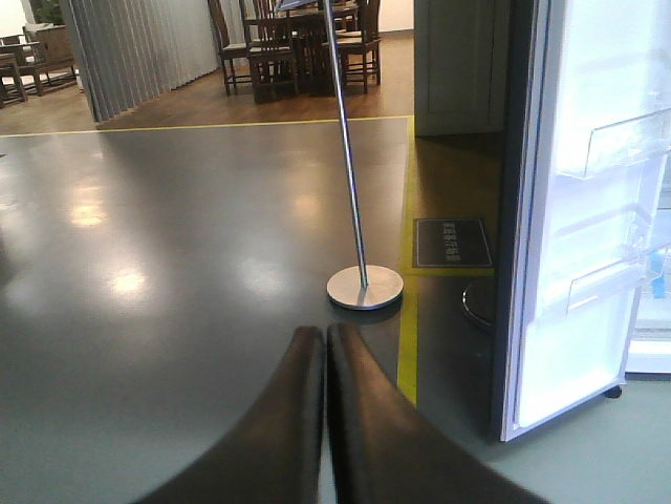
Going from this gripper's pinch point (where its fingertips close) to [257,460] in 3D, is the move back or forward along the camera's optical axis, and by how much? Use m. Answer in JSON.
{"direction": "back", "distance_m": 0.053}

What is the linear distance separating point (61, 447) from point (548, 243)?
1.239 metres

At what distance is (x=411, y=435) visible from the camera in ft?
0.241

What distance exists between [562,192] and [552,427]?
1.879ft

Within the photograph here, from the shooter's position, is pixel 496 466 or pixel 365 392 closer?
pixel 365 392

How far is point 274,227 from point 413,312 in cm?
90.0

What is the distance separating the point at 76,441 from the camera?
131.6 cm

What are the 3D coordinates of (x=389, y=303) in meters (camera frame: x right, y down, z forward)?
(0.220, 0.254, 1.714)

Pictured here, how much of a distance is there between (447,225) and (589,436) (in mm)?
1086

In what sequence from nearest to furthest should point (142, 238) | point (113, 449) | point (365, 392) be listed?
1. point (365, 392)
2. point (113, 449)
3. point (142, 238)

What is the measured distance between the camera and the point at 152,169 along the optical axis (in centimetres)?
335.2

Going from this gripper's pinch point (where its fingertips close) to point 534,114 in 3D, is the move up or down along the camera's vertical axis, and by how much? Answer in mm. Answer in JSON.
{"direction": "up", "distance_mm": 208}

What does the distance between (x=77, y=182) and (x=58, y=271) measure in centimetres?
127.9

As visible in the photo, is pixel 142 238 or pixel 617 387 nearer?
pixel 617 387

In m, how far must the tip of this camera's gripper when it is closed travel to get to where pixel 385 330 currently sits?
1.519

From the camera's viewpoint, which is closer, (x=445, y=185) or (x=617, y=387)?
(x=617, y=387)

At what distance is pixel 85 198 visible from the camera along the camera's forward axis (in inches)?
116.83

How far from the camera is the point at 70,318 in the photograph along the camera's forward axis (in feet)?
6.033

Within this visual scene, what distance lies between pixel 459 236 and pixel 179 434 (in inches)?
51.00

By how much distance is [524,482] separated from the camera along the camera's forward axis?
1.077 m

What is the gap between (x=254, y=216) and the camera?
8.167 feet

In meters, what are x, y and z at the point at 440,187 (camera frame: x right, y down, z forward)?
(0.584, -0.197, 2.570)

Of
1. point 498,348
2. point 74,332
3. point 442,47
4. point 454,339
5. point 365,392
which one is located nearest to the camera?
point 365,392

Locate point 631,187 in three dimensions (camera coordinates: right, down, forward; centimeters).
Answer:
(61.5, -7.9, 104.2)

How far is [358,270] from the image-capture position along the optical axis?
6.148ft

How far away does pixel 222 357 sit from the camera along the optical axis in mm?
1554

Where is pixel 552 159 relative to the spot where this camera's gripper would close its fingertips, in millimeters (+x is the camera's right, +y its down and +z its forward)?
(392, -147, 773)
